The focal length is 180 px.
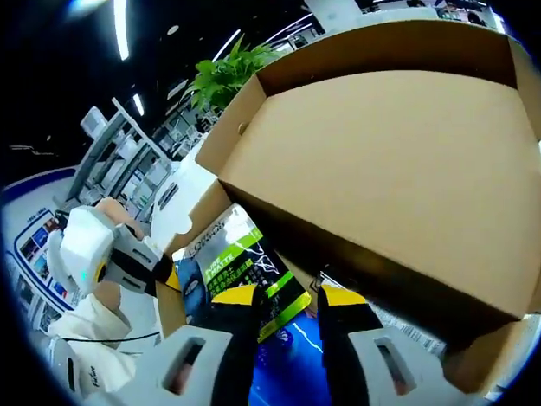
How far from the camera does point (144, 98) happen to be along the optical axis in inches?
122.58

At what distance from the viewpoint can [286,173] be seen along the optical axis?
0.416 feet

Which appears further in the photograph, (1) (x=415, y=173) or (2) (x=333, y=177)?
(2) (x=333, y=177)

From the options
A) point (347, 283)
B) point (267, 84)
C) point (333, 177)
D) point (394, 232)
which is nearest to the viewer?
point (394, 232)

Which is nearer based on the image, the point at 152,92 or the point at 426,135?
the point at 426,135

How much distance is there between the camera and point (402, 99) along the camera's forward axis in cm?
7.7

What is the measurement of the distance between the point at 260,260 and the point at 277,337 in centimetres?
6.4

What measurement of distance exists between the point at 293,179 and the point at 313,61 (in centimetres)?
13.7

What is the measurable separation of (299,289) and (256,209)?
0.101m

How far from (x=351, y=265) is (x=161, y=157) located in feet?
7.483

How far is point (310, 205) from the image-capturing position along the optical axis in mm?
99

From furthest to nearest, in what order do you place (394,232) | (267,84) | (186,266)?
(267,84) > (186,266) > (394,232)

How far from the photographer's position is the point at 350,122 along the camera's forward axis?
102 mm

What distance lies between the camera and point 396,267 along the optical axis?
57 mm

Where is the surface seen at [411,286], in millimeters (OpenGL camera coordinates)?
(65, -39, -59)

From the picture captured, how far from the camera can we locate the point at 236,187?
0.174m

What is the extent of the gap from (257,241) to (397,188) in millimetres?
121

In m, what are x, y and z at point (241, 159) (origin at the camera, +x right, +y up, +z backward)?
(-0.032, 0.047, -0.194)

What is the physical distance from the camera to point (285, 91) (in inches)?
8.11

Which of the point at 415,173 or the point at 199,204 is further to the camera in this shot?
the point at 199,204

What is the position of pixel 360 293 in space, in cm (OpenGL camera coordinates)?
(6.2, -6.3, -10.5)

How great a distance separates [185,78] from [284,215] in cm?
565.9

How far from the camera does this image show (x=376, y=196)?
0.073 m
